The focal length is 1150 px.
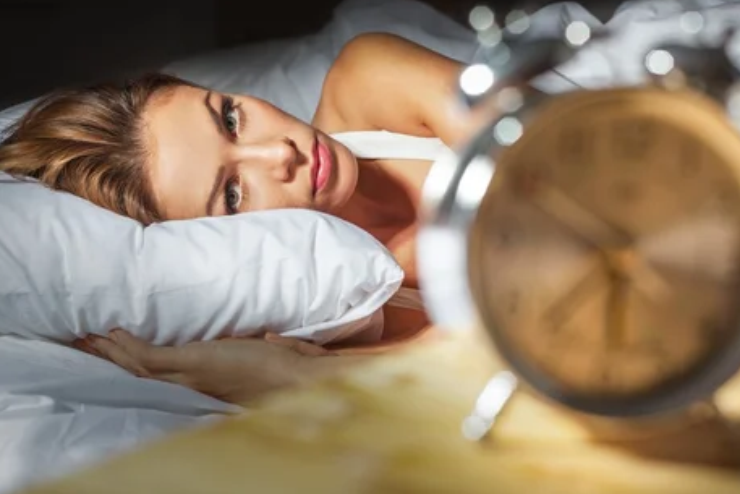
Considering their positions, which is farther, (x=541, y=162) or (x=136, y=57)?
(x=136, y=57)

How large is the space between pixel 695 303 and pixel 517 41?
0.47 feet

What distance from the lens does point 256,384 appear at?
2.48ft

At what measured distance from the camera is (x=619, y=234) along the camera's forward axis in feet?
1.66

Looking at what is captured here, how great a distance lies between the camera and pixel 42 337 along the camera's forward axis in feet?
2.83

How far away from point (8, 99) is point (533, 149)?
2.71ft

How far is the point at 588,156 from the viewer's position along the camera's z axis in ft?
1.66

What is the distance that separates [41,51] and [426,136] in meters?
0.40

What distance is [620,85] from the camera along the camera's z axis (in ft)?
1.66

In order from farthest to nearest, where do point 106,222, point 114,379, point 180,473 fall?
1. point 106,222
2. point 114,379
3. point 180,473

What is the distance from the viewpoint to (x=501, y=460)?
507 millimetres

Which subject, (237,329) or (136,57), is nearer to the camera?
(237,329)

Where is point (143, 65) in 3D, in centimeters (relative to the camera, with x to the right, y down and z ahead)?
(-25, -20, 127)

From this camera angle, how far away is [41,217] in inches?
36.4

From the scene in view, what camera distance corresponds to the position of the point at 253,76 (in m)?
1.35

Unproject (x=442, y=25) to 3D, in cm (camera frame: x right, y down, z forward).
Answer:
(9, -29, 148)

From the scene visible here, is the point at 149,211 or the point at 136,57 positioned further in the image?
the point at 136,57

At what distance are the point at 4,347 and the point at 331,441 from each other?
402mm

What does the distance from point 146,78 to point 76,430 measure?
51cm

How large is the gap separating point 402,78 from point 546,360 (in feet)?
2.40

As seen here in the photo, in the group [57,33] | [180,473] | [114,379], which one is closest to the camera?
[180,473]

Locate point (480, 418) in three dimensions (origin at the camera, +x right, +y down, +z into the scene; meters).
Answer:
(0.05, 0.08, 0.53)

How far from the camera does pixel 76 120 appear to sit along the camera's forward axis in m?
1.06
